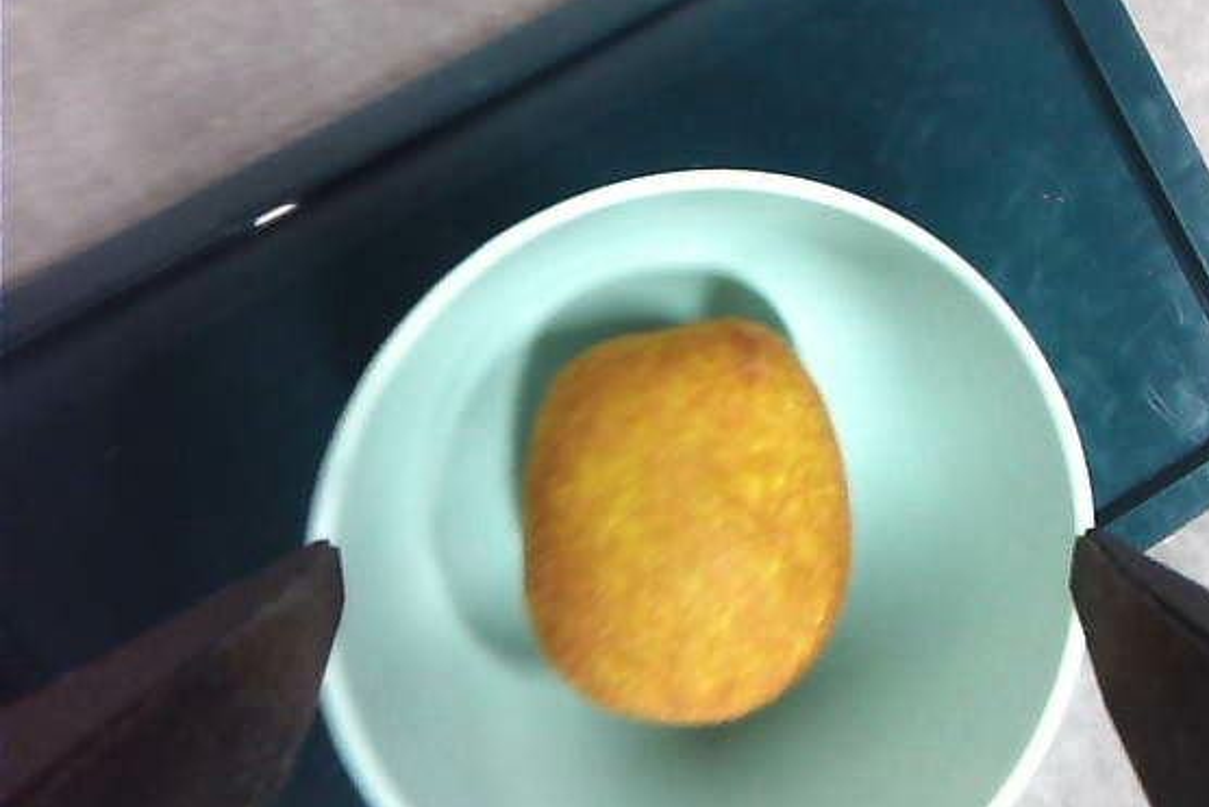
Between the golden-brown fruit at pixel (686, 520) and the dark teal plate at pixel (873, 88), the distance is 10.9 cm.
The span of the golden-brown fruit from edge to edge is 5.8 cm.
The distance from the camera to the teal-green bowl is 18.7 cm.
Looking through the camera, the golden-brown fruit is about 15.9 cm away.
